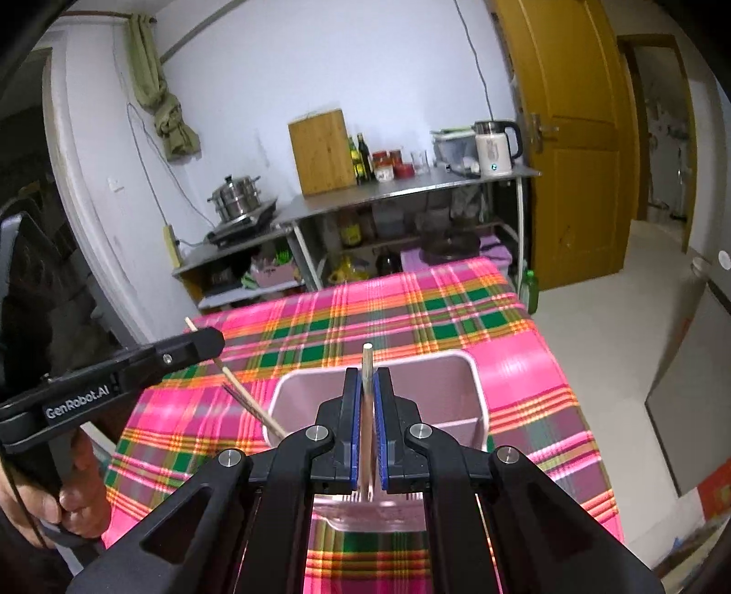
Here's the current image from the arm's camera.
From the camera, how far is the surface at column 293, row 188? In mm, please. About 1503 mm
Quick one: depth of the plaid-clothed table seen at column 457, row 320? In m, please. About 0.421 m
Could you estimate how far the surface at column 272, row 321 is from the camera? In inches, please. About 21.9 in
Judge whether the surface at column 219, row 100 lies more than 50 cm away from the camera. Yes
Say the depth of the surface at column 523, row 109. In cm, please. About 88.4 cm
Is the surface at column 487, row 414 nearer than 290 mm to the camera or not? Yes
